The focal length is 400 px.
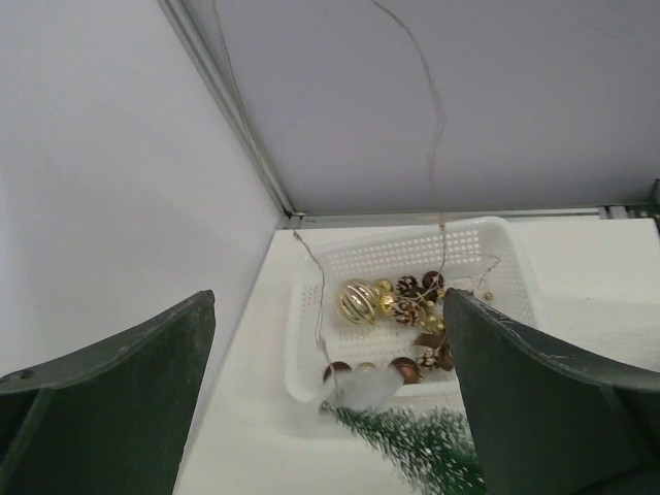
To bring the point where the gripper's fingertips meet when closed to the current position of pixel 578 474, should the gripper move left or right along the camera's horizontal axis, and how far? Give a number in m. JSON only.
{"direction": "right", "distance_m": 0.046}

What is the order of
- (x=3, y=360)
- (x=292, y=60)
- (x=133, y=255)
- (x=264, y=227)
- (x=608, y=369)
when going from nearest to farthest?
1. (x=608, y=369)
2. (x=3, y=360)
3. (x=133, y=255)
4. (x=292, y=60)
5. (x=264, y=227)

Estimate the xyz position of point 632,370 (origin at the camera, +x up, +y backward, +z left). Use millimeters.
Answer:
(-23, -75, -57)

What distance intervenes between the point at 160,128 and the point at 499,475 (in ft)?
2.142

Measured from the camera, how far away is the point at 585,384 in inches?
2.59

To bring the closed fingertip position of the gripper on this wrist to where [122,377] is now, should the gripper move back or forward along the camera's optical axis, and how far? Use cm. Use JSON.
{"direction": "back", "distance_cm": 6.6}

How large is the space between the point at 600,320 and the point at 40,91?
0.787m

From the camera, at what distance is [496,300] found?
64.1cm

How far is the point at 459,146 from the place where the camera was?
2.389ft

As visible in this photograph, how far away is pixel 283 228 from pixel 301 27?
43.2 centimetres

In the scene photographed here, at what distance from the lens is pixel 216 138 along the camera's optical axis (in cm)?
74.1

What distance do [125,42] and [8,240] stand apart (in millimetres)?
317

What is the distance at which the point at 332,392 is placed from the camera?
0.586 m

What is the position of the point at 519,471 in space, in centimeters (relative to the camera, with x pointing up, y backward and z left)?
(-5.0, -9.0, -4.2)

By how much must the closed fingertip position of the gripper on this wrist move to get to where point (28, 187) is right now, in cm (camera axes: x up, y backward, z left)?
(8.8, -29.3, 33.7)

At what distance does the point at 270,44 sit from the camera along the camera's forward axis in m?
0.663

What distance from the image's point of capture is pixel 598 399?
0.063 m

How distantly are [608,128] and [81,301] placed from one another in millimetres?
807

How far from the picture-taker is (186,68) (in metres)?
0.672

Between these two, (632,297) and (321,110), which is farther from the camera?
(321,110)

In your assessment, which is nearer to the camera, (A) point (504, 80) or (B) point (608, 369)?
(B) point (608, 369)

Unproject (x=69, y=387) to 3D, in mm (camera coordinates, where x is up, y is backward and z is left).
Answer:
(-23, -67, 44)

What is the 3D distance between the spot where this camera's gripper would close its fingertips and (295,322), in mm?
483

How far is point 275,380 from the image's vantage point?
2.235ft

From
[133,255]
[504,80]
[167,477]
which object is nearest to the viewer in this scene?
[167,477]

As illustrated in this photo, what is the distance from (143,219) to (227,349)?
0.296 metres

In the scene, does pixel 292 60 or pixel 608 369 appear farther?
pixel 292 60
